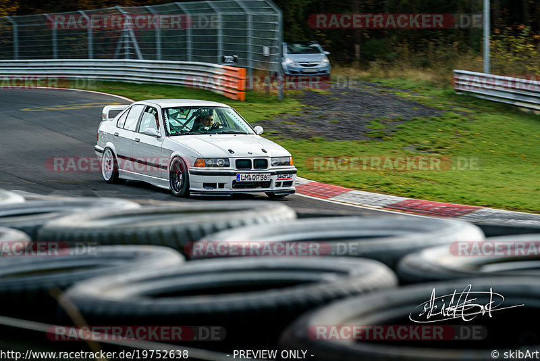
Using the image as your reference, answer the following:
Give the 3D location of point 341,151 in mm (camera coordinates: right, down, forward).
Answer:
(1708, -681, 32219)

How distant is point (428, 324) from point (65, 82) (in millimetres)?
54147

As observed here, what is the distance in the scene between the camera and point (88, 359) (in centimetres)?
586

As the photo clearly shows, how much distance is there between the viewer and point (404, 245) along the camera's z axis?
26.1 ft

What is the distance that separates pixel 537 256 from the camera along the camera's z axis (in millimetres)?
7480

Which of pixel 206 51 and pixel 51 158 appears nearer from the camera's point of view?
pixel 51 158

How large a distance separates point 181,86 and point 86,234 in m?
42.2

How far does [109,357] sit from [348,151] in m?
26.8

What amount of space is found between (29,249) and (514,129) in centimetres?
3207

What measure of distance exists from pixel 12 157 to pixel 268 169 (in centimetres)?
866

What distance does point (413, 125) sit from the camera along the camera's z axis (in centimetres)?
3909

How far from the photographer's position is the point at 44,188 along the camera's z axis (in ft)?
71.4

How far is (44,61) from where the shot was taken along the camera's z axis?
61.3 m

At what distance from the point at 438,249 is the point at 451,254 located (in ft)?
0.41

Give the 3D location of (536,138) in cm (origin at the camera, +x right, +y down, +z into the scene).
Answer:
(734, -114, 3731)

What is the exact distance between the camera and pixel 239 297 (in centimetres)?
599

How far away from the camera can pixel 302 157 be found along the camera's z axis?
30.6 m

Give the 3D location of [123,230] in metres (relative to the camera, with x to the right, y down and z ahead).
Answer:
(-0.98, 0.34, 9.04)

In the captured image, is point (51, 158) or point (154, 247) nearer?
point (154, 247)

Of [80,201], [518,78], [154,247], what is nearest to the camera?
[154,247]

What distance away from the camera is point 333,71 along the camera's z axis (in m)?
64.4

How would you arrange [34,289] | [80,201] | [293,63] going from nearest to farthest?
[34,289] → [80,201] → [293,63]
